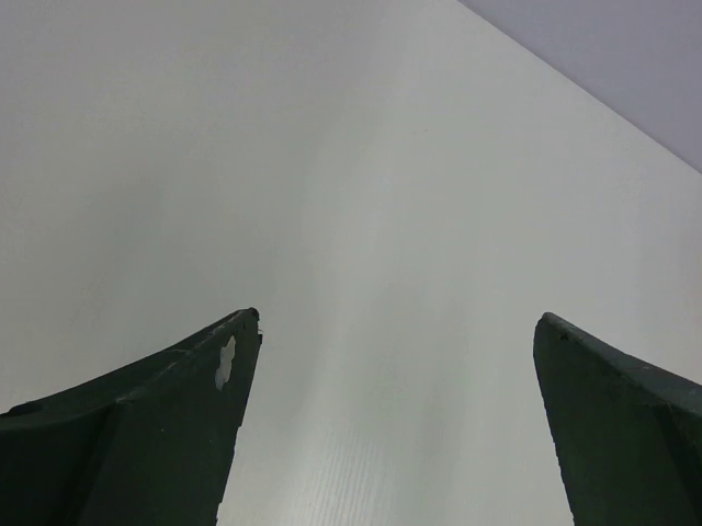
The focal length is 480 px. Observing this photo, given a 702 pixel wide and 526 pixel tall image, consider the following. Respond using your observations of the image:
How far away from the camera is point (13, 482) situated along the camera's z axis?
60mm

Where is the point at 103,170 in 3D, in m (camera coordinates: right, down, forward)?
(-0.177, -0.067, 0.356)

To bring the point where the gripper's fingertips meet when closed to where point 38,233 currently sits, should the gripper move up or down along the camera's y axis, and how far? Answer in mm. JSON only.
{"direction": "up", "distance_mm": 39}

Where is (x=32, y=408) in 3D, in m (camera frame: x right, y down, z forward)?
(-0.052, 0.024, 0.082)

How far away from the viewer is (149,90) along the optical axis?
387 mm

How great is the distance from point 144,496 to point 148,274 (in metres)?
0.283

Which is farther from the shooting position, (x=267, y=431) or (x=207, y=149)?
(x=207, y=149)

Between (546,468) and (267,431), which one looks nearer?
(267,431)

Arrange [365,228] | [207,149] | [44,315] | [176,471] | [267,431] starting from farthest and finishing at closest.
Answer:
[365,228], [207,149], [267,431], [44,315], [176,471]

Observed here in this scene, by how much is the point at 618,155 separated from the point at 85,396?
2.310ft

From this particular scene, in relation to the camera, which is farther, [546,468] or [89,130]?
[546,468]

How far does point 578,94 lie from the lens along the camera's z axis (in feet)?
2.055

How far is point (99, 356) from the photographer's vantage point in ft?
1.059

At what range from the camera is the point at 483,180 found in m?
0.507

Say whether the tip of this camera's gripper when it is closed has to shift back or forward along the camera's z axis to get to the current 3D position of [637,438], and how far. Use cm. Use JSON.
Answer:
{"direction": "back", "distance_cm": 6.8}

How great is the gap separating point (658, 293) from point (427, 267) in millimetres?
358

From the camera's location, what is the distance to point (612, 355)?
10.0cm

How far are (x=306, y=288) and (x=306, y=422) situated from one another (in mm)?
104

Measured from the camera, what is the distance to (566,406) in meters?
0.116

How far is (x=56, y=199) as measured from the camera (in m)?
0.339

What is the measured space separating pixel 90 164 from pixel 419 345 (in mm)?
294

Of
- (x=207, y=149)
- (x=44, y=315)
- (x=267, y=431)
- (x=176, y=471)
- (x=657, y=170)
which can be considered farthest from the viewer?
(x=657, y=170)

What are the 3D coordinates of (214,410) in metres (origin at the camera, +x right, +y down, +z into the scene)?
(-0.033, 0.036, 0.118)

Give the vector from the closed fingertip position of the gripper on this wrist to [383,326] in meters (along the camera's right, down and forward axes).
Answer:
(0.016, 0.035, 0.262)

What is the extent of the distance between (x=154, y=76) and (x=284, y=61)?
0.382 ft

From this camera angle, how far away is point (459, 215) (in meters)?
0.479

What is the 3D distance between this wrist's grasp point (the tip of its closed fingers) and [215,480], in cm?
6.5
